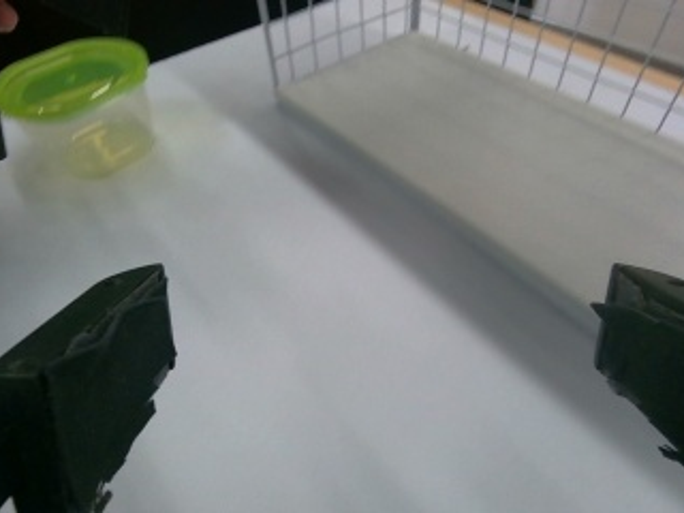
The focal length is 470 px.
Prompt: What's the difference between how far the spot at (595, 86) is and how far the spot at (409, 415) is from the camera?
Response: Roughly 0.139 m.

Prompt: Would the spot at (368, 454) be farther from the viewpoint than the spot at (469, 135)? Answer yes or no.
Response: No.

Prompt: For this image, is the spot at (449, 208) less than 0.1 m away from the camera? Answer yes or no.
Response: No.

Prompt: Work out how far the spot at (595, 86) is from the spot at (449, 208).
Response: Roughly 0.180 m.

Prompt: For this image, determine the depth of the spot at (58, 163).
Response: Roughly 0.331 m.

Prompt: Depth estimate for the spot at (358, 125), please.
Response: Roughly 0.332 m.

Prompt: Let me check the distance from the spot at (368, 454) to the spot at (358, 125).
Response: Roughly 0.223 m.

